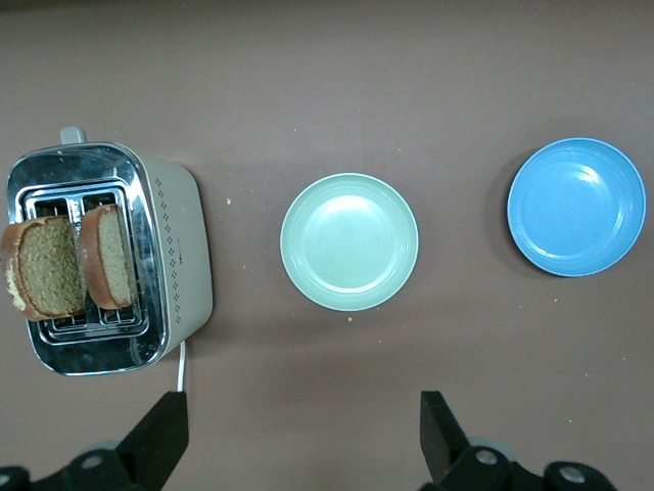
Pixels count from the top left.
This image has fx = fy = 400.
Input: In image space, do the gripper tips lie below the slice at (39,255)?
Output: yes
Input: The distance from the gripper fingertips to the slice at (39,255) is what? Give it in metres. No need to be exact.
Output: 0.36 meters
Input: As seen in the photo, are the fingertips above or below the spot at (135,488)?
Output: above
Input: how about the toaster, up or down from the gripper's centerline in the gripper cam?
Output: up
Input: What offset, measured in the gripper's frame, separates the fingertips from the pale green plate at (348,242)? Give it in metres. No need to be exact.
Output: right by 0.04 meters, up by 0.03 meters and forward by 0.43 meters
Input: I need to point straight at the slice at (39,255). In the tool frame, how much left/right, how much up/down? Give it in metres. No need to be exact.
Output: left by 0.28 meters and up by 0.04 meters
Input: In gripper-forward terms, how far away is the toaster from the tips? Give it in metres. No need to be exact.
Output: 0.25 meters
